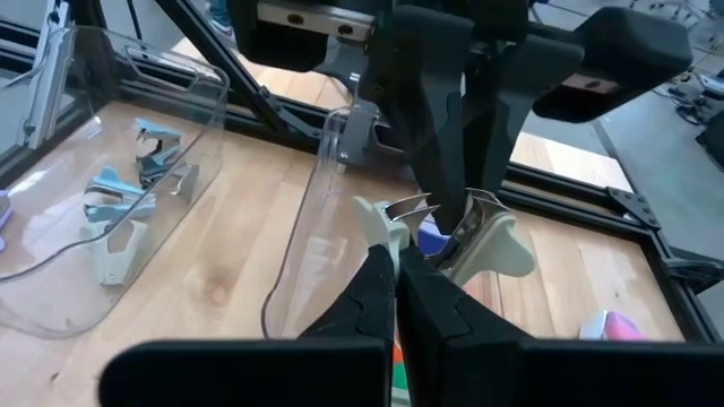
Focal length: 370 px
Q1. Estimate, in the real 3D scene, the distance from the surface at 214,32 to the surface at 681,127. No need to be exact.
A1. 364 centimeters

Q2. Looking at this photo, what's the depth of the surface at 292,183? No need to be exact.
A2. 42 centimeters

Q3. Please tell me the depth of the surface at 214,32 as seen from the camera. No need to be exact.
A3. 38 centimeters

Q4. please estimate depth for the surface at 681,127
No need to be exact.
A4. 283 centimeters

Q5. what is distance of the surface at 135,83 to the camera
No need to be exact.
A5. 45 centimeters

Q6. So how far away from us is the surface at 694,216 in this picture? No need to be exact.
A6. 204 centimeters

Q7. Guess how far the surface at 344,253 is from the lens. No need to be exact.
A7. 38 centimeters

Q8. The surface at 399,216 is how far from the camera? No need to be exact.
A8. 13 centimeters

